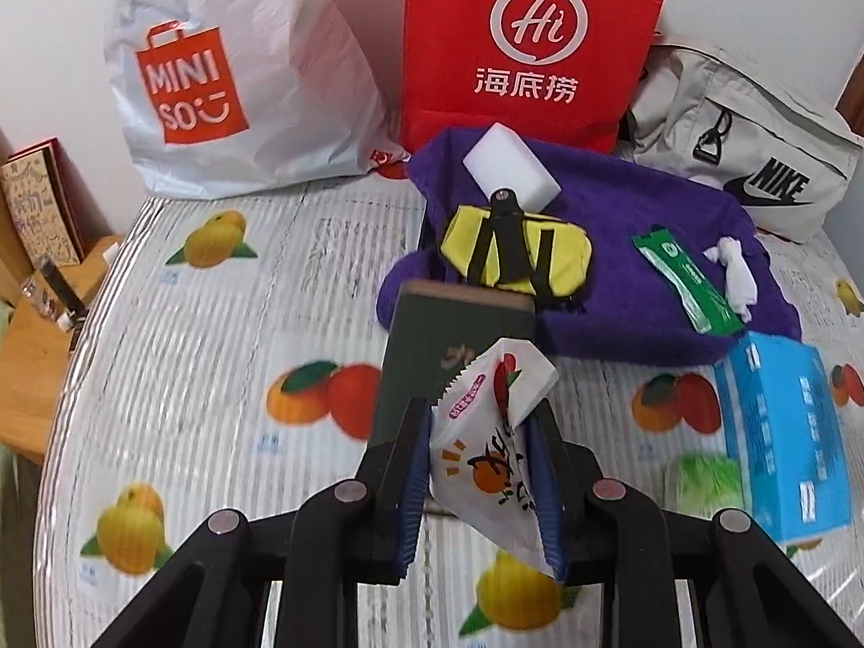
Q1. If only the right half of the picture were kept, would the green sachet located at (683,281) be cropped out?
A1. no

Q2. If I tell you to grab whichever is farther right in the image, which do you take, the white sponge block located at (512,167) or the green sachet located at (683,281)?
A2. the green sachet

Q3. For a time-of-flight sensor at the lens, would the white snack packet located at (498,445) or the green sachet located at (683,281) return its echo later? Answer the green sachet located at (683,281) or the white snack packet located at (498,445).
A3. the green sachet

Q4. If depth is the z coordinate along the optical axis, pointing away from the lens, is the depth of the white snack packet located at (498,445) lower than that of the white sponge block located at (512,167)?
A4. yes

